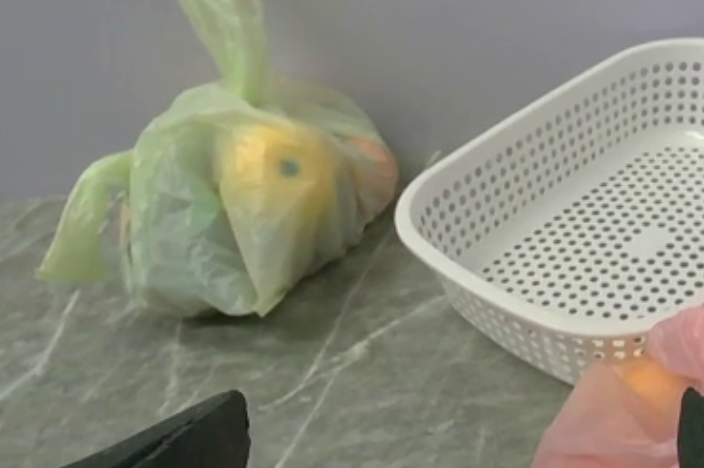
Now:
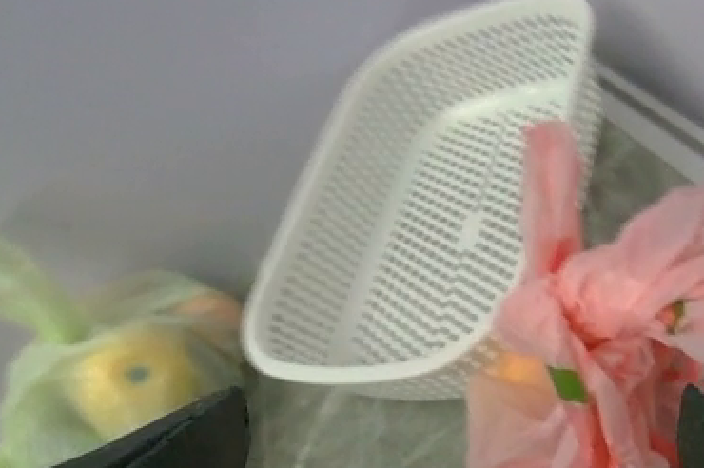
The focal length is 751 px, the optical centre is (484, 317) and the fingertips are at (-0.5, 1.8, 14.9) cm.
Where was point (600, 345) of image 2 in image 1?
out of view
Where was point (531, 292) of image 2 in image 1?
out of view
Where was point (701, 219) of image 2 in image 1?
out of view
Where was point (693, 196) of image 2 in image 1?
out of view
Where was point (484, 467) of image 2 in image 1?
[563, 447]
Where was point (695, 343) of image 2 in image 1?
out of view
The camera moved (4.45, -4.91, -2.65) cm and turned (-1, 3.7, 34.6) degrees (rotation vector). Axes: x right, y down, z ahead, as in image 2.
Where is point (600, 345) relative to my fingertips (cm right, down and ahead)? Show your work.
In image 1: out of view, so can't triangulate
Estimated depth ≈ 32.4 cm
Right of the camera = (x - centre x) × depth / focal length = (600 - 484) × 32.4 / 751 = 5.0 cm
Down from the camera = (y - centre y) × depth / focal length = (345 - 317) × 32.4 / 751 = 1.2 cm
From the fingertips = (right, down, depth) - fingertips = (5.0, 1.2, 32.4) - (-0.5, 1.8, 14.9) = (5.5, -0.6, 17.5) cm
Between the fingers? no
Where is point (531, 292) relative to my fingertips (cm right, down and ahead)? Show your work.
In image 1: out of view, so can't triangulate
Estimated depth ≈ 34.3 cm
Right of the camera = (x - centre x) × depth / focal length = (531 - 484) × 34.3 / 751 = 2.1 cm
Down from the camera = (y - centre y) × depth / focal length = (292 - 317) × 34.3 / 751 = -1.1 cm
From the fingertips = (right, down, depth) - fingertips = (2.1, -1.1, 34.3) - (-0.5, 1.8, 14.9) = (2.6, -2.9, 19.4) cm
Between the fingers? no
